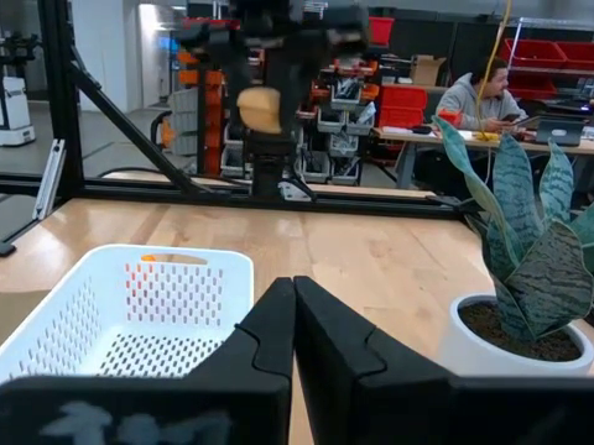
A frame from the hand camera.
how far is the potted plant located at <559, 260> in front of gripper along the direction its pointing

11.2cm more.

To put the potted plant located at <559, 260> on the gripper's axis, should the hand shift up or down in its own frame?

The gripper should go down.

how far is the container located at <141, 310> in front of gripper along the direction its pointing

22.9cm more.

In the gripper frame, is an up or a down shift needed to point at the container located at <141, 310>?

It's down in the gripper's frame.

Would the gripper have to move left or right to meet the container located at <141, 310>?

Hmm, left.

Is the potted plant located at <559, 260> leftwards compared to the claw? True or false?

false

